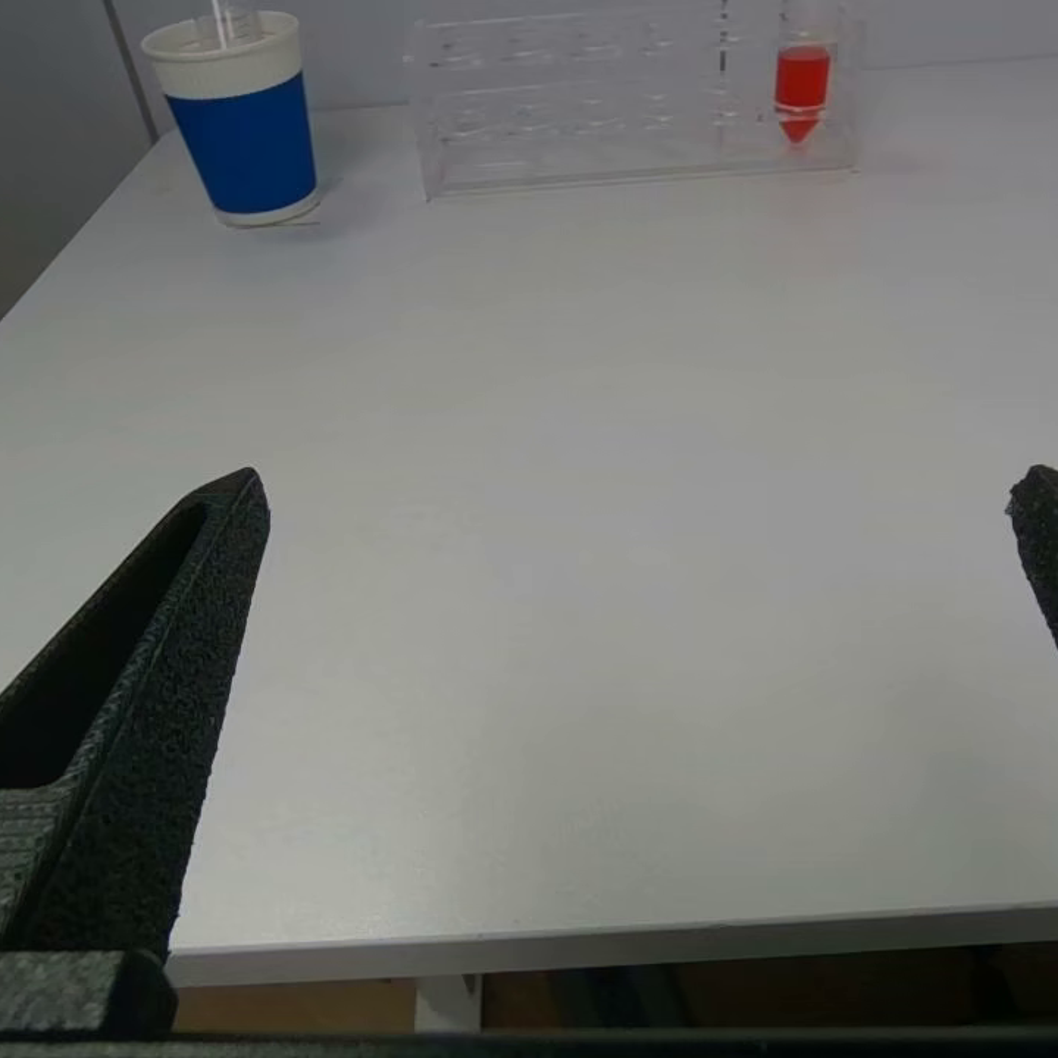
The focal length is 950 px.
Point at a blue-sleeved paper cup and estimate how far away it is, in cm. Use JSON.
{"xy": [229, 68], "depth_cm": 46.3}
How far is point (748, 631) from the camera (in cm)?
27.8
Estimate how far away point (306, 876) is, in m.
0.229
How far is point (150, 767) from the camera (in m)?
0.085
